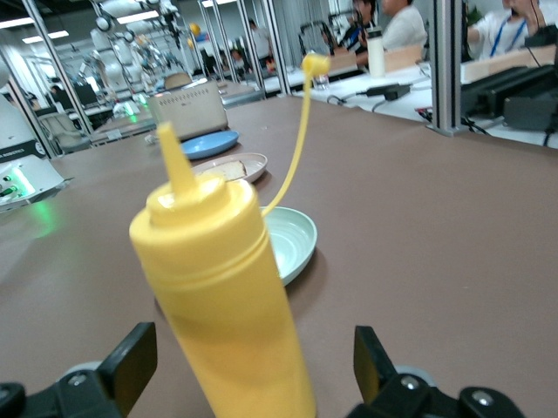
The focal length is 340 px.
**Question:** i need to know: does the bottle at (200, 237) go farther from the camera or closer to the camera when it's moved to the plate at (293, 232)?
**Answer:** farther

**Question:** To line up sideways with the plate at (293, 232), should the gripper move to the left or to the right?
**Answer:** right

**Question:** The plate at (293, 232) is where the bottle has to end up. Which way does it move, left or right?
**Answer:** right

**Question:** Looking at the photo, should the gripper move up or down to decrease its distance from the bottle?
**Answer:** up

